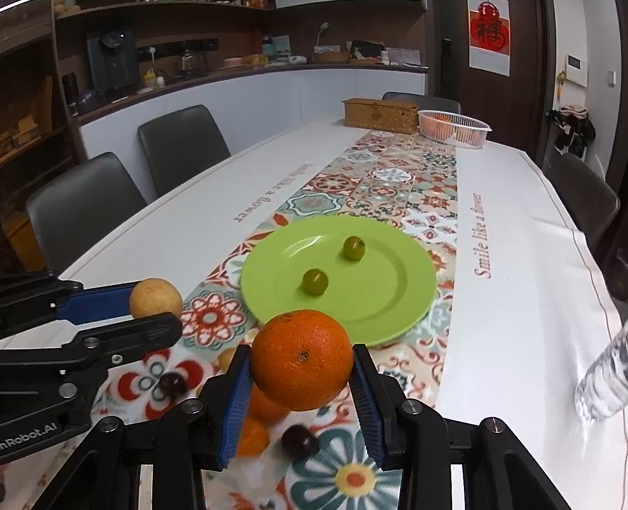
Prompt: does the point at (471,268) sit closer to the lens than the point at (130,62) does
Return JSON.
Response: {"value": true}

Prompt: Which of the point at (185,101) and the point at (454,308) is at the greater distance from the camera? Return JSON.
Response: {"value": "point at (185,101)"}

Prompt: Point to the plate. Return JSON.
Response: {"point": [391, 298]}

